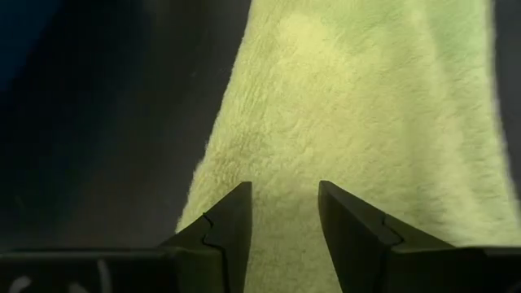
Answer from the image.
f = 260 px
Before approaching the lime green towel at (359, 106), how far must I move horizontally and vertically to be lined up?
4.0 centimeters right; 3.0 centimeters up
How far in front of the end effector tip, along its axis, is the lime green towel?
~4.0 centimeters
